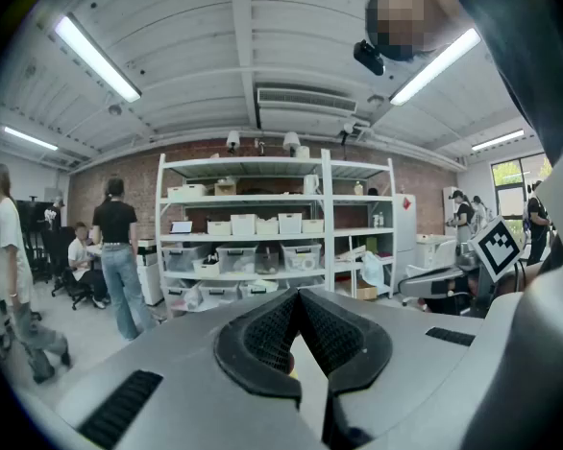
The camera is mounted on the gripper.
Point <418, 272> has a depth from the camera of 1.31m.
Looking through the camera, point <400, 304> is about 1.47m away.
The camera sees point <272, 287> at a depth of 1.48m.
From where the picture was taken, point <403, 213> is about 1.69m away.
